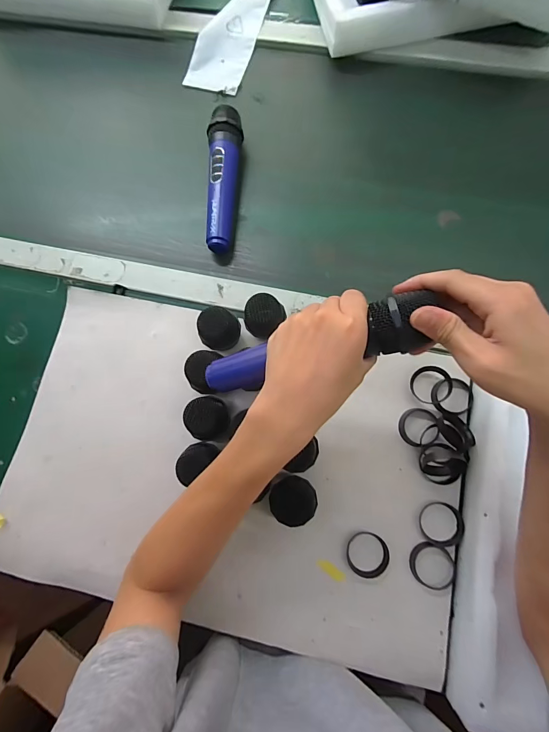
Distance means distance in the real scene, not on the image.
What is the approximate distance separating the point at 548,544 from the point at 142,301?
0.481m

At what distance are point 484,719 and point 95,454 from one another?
0.463 metres

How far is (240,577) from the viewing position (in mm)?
379

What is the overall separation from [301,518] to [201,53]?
687mm

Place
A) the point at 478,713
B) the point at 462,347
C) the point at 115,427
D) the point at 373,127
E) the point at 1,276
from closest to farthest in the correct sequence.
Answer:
the point at 462,347
the point at 478,713
the point at 115,427
the point at 1,276
the point at 373,127

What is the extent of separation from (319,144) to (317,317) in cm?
44.2

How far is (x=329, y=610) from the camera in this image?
0.366m

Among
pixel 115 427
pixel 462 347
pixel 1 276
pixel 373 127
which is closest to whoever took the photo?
pixel 462 347

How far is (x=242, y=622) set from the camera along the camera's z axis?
1.205 feet

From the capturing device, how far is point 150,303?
1.461 ft

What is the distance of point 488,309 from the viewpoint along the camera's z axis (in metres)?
0.226

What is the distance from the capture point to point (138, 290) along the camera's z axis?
0.453 m

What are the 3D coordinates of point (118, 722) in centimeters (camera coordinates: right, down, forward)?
(-9.9, 22.6, 21.8)

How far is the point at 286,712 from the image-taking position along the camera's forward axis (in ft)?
1.029

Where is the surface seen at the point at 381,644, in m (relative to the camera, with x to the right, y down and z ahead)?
(0.109, 0.284, 0.350)

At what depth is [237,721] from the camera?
297 mm

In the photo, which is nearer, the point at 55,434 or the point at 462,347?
the point at 462,347

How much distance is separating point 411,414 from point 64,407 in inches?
16.44

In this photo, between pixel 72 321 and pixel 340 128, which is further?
pixel 340 128

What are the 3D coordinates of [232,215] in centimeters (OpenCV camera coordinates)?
(-5.7, -20.3, 46.3)

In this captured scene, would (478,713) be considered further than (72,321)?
No

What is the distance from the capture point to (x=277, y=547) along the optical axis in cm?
38.5

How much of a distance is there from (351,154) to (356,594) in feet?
2.015
